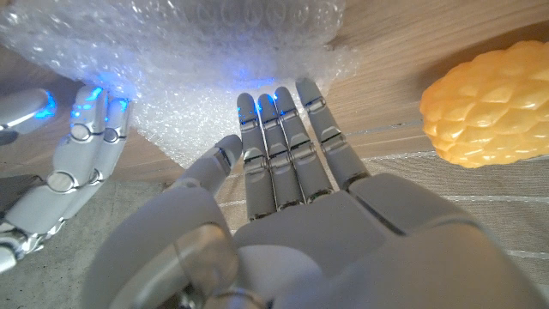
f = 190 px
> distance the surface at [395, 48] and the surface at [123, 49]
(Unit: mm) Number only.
202
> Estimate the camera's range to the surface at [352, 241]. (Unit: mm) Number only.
60
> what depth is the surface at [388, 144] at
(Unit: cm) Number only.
47
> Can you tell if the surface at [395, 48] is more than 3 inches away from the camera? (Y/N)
Y
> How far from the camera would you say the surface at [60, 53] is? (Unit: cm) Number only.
13
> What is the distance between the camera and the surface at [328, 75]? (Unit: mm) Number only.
153
